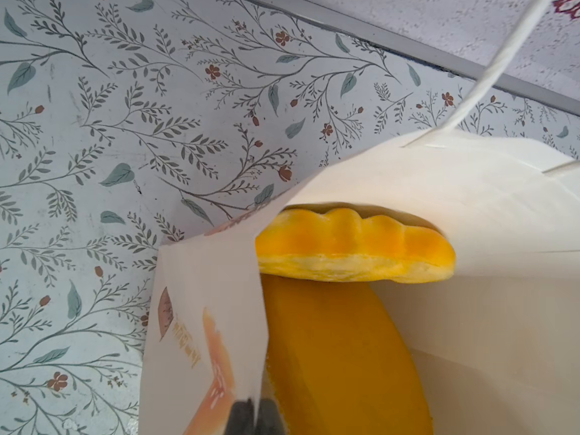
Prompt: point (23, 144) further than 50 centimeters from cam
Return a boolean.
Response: False

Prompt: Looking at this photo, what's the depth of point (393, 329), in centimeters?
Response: 22.3 centimeters

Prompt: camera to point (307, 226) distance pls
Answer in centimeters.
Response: 17.2 centimeters

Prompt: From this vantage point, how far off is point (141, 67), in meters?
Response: 0.331 meters

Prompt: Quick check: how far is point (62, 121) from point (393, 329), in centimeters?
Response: 32.8 centimeters

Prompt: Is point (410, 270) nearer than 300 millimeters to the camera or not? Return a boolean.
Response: True

